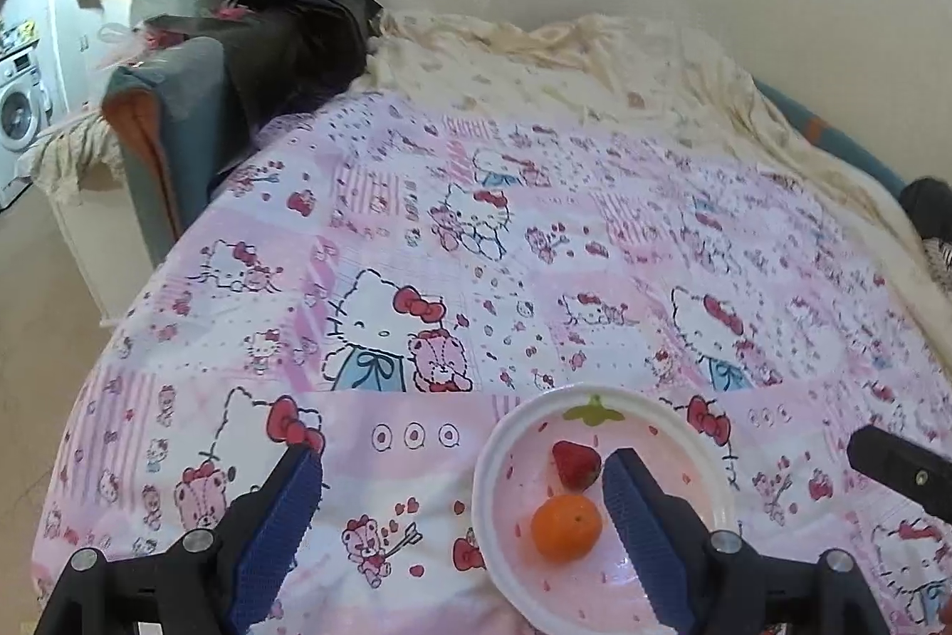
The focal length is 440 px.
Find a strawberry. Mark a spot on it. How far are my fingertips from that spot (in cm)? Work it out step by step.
Where the fingertips would meet: at (460, 450), depth ≈ 13.1 cm
Strawberry: at (578, 465), depth ≈ 27.9 cm
Ahead = object depth − fingertip depth = 27.9 − 13.1 = 14.8 cm
Right of the fingertips ≈ 7.9 cm
Down from the fingertips ≈ 5.2 cm
Distance = √(ahead² + right² + down²) = √(14.8² + 7.9² + 5.2²) = 17.6 cm
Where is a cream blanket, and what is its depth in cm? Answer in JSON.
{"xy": [618, 73], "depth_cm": 106.4}
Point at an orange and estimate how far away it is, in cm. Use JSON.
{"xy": [566, 524], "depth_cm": 23.8}
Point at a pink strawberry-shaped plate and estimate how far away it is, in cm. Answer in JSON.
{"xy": [590, 603], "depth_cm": 23.1}
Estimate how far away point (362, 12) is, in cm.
93.7
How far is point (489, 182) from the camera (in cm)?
53.9
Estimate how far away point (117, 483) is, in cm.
21.0
